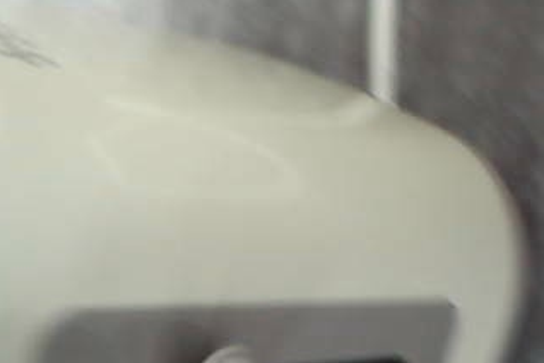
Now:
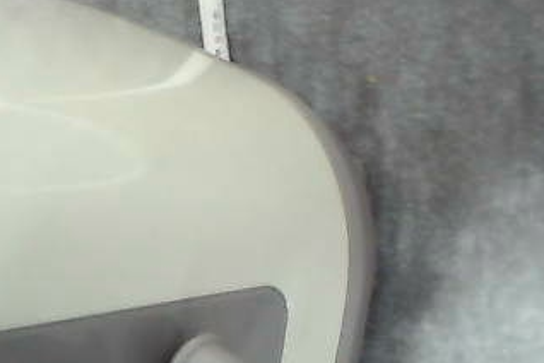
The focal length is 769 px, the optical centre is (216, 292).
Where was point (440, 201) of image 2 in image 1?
out of view
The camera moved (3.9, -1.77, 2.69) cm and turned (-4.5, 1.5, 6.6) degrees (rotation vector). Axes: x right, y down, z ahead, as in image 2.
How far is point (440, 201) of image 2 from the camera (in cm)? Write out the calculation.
Match in image 1: out of view, so can't triangulate
Depth by eye ≈ 17.3 cm
